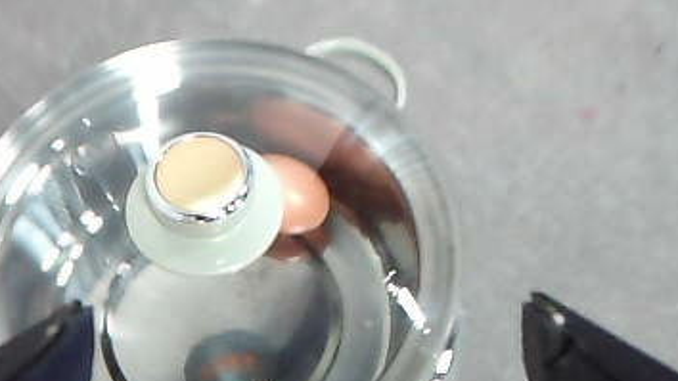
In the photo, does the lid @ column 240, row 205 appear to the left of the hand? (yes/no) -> yes
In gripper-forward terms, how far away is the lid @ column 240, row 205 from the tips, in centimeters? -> Roughly 22.0 centimeters ahead of the tips.
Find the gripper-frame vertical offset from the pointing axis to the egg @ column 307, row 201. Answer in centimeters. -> In gripper coordinates, the vertical correction needed to align with the egg @ column 307, row 201 is 13.0 centimeters down.
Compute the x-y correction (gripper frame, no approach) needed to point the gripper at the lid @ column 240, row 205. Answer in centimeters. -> Move 2.8 centimeters to the left and 7.8 centimeters down.
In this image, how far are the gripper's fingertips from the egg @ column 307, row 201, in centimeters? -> My estimate: 36.4 centimeters.
